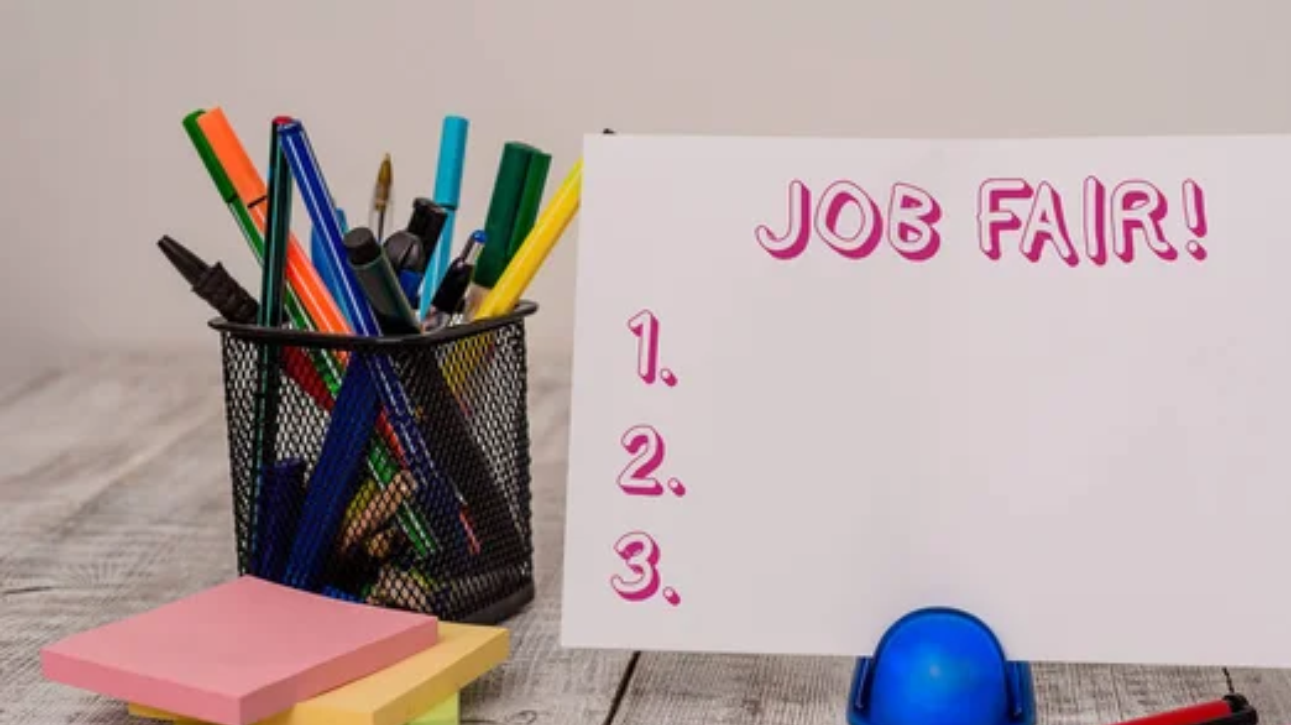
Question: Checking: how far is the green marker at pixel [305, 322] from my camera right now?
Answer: Its depth is about 0.961 m.

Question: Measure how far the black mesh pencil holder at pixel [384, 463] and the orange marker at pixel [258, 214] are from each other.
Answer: I'd say 0.099 m.

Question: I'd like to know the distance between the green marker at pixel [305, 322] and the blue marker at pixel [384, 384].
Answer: About 0.044 m.

